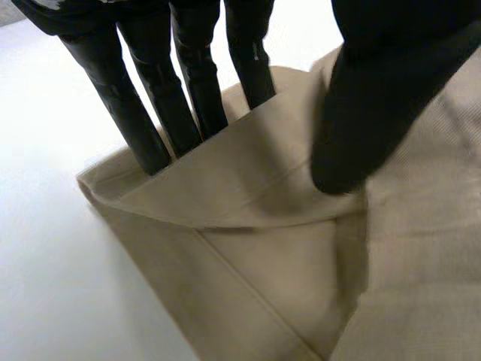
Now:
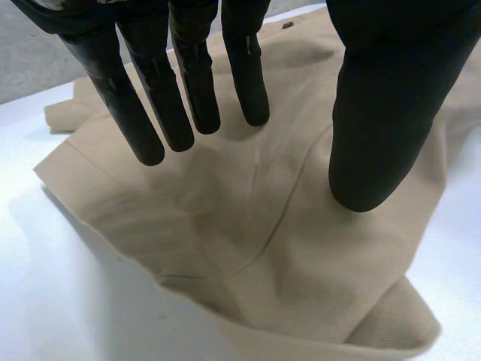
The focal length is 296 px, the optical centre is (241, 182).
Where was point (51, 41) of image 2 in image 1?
out of view
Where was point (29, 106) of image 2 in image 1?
[18, 34]
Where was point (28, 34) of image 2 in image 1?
out of view
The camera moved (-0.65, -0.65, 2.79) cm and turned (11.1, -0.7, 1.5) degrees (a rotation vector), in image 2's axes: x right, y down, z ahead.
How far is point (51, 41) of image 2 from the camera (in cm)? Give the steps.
Same point in image 1: out of view, so can't triangulate
Depth ≈ 52.0 cm
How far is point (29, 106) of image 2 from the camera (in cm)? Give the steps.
Same point in image 1: (18, 34)
Lens distortion: small
Without the rotation = (18, 34) rotated by (-11.1, 0.7, -1.5) degrees = (36, 106)
Disparity in x = 36 - 29 = 7 px, too small to triangulate
Depth ≈ 48.2 cm
